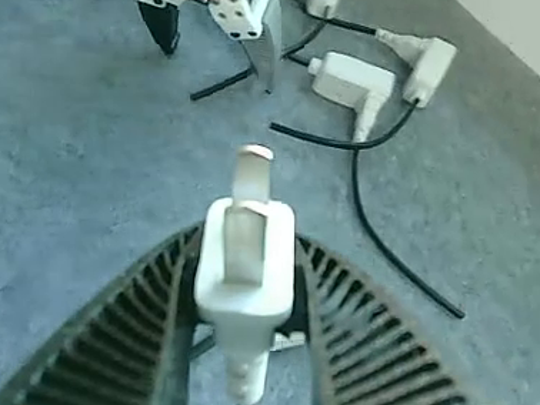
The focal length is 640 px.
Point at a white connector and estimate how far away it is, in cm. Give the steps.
Position in the image: (245, 275)
Edge pixels: (196, 275), (293, 275)
Size in the image = 293 - 196 = 97 px
True size ≈ 1.6 cm
Depth = focal length · true size / size in the image = 640 · 1.6 / 97 = 10.6 cm
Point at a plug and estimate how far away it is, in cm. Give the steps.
Position in the image: (346, 80)
Edge pixels: (310, 73), (379, 109)
Size in the image = √((379 - 310)² + (109 - 73)²) = 78 px
True size ≈ 5.3 cm
Depth = focal length · true size / size in the image = 640 · 5.3 / 78 = 43.5 cm
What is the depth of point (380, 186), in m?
0.414
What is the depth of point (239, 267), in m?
0.105
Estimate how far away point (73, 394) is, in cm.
8.4
